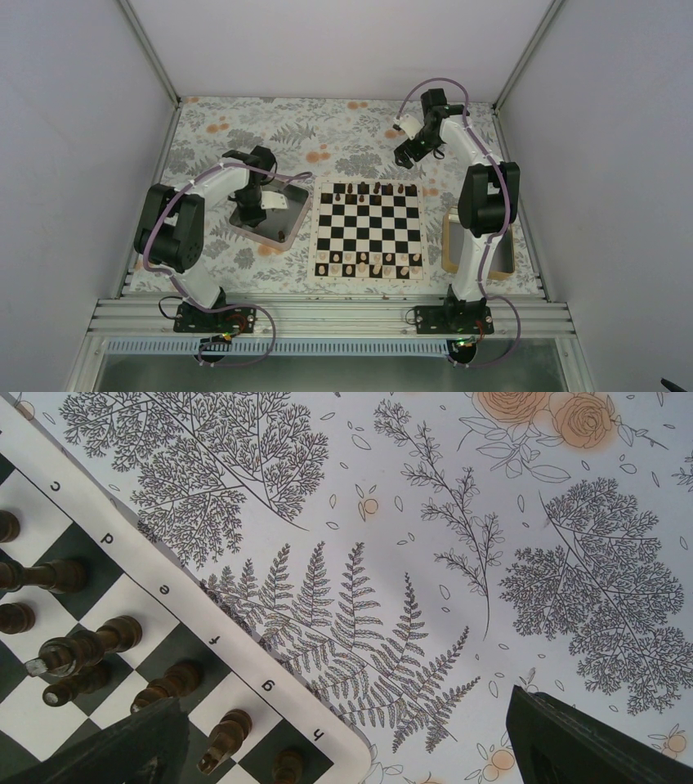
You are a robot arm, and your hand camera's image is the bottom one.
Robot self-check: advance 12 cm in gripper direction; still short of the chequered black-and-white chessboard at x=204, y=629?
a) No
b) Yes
a
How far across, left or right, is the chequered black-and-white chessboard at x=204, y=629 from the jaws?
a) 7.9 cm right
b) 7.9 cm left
b
